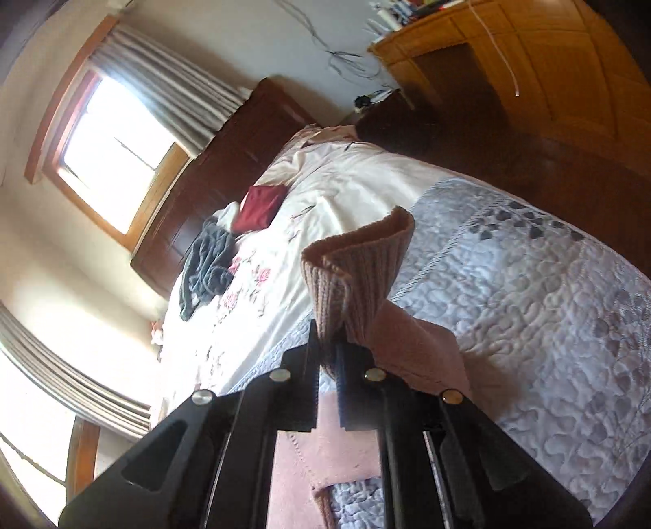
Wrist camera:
Which is closer to the camera if you compare the dark wooden headboard located at (244, 143) and pixel (483, 143)?
pixel (483, 143)
Which is further off, pixel (138, 406) or the bed located at (529, 285)?
pixel (138, 406)
I'm checking: pixel (147, 179) further than 100 centimetres from the camera?
yes
Measure how far the dark wooden headboard located at (244, 143) and pixel (483, 143) are from each other. (Unit: cm) Roughly is fine. Don't use digits.
one hundred forty-five centimetres
If you measured from the camera, how much farther would pixel (344, 173) be than pixel (314, 439) (cm)? Roughly is fine. Don't use digits.
fifty-one centimetres
Would you say pixel (478, 245) lies more than 59 centimetres from where the camera is?
no
For this image, is pixel (129, 168) less than 80 centimetres away from the camera?
no
